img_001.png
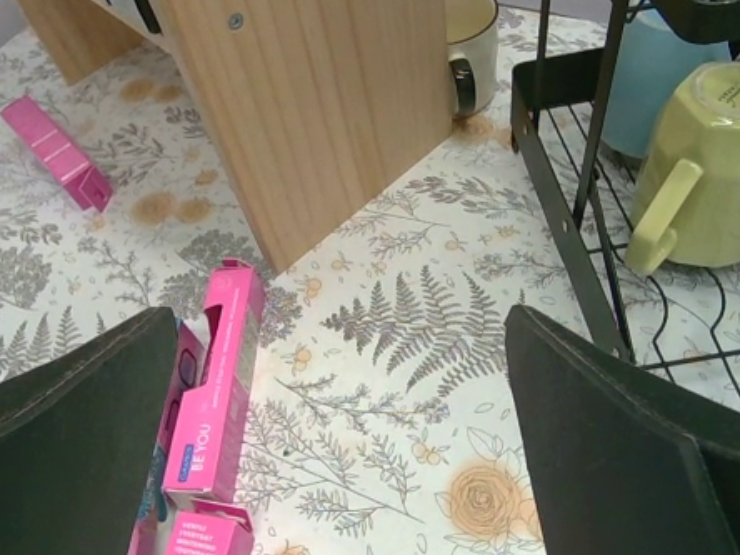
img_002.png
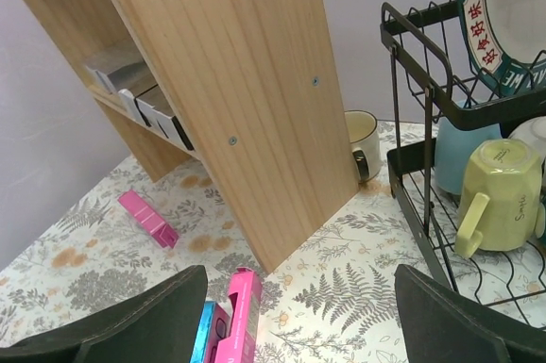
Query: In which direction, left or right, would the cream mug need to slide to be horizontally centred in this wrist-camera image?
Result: Left
